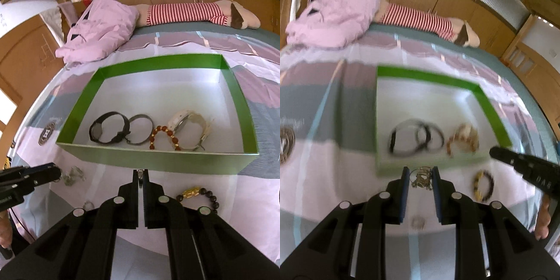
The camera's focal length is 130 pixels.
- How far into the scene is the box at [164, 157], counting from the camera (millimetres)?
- About 132 mm
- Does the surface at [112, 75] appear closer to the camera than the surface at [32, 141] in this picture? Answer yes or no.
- Yes
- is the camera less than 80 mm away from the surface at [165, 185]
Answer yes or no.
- No
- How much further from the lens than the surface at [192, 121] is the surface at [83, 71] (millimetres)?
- About 272 mm
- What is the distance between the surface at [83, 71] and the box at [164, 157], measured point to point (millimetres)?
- About 531 mm
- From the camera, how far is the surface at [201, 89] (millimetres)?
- About 232 mm
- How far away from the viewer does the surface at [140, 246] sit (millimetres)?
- About 135 mm
